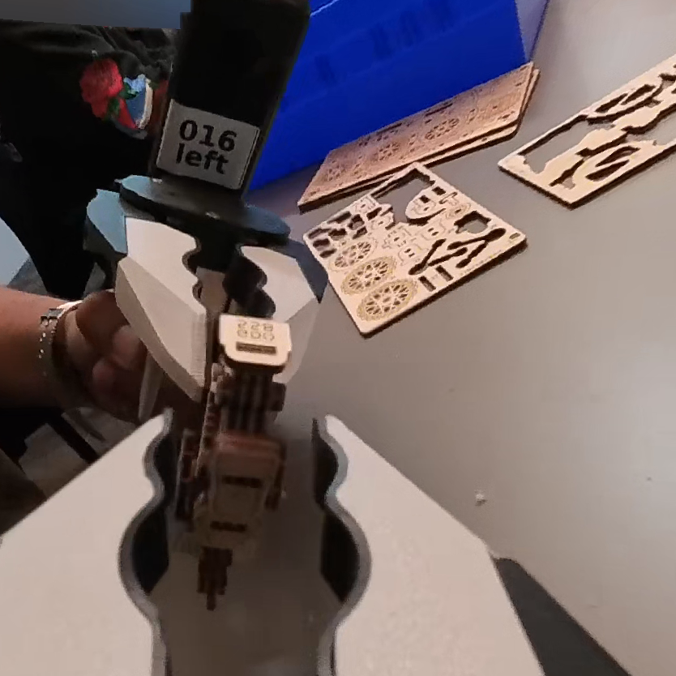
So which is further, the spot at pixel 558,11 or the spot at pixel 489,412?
spot at pixel 558,11
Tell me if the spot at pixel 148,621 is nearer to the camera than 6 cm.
No
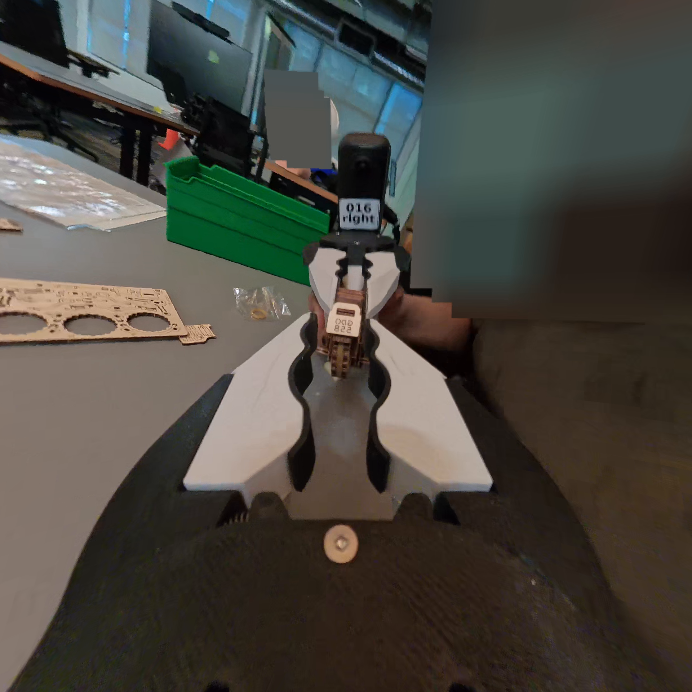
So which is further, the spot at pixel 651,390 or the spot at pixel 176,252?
spot at pixel 176,252
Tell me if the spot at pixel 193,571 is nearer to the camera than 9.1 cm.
Yes
